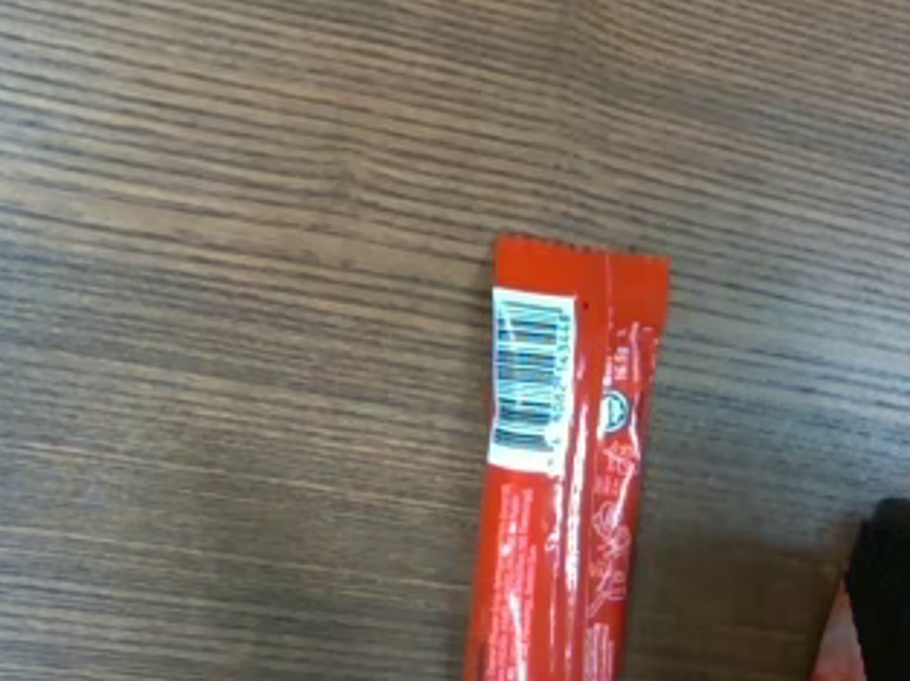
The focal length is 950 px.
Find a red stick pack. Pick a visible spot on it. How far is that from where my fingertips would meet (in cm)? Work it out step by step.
Where the fingertips would meet: at (383, 556), depth ≈ 9.5 cm
Red stick pack: at (578, 297), depth ≈ 17.8 cm
Ahead = object depth - fingertip depth = 17.8 - 9.5 = 8.3 cm
Right of the fingertips ≈ 3.6 cm
Down from the fingertips ≈ -2.0 cm
Distance = √(ahead² + right² + down²) = √(8.3² + 3.6² + (-2.0)²) = 9.3 cm
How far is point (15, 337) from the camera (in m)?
0.164
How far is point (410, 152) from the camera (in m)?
0.176
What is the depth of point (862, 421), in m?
0.192
